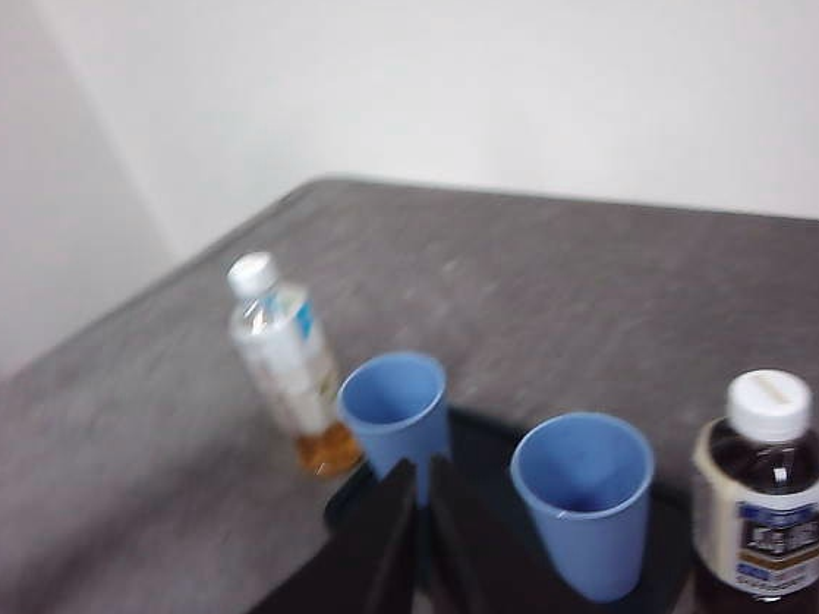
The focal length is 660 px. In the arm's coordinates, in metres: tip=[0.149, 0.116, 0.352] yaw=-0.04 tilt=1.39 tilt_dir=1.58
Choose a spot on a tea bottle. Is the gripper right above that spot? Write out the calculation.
Tea bottle: at (765, 512)
Going straight down, the gripper lands: below the image
Error right in the image ≈ 0.114 m
Error up in the image ≈ 0.117 m
Image right, in the arm's axes = (cos(yaw), sin(yaw)) = (cos(-0.04), sin(-0.04)) = (0.999, -0.040)
Image up, in the arm's axes = (-sin(yaw), cos(yaw)) = (0.040, 0.999)
Move = error right · image right + error up · image up = 0.114 · (0.999, -0.040) + 0.117 · (0.040, 0.999) = (0.119, 0.112) m
New position = tip + move = (0.149, 0.116) + (0.119, 0.112) = (0.268, 0.228) m
Distance to move = √(0.119² + 0.112²) = 0.163 m
Lined up (within 0.02 m)? 0.163 ≥ 0.02, so no
